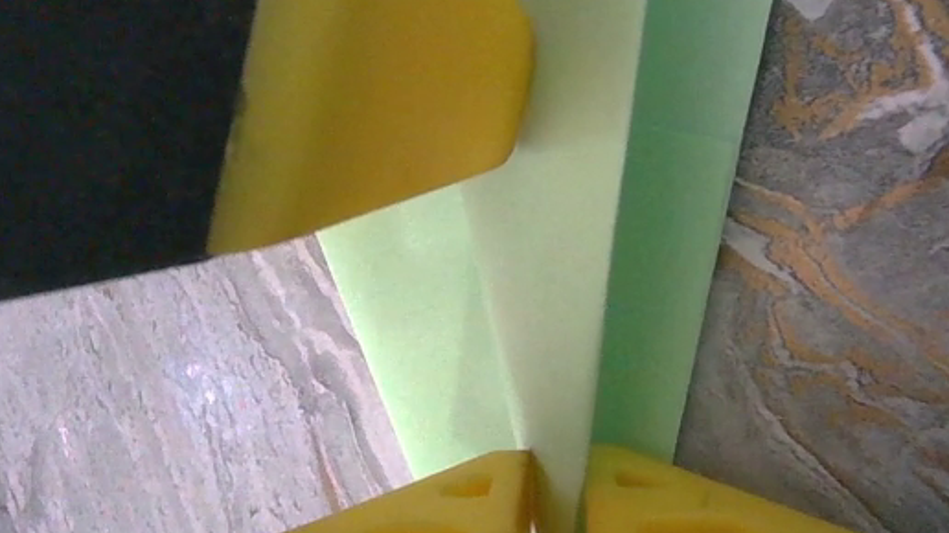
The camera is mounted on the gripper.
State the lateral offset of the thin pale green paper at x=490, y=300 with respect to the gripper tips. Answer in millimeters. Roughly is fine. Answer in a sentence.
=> The left-right offset of the thin pale green paper at x=490, y=300 with respect to the end effector is 9mm left.
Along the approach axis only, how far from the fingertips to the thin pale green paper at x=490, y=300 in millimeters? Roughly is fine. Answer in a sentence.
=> Projected onto the approach axis, the distance from the fingertips to the thin pale green paper at x=490, y=300 comes to 16mm.
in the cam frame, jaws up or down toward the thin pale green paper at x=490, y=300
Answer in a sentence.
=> For the fingers to point right at the thin pale green paper at x=490, y=300, the wrist-cam view says move up.
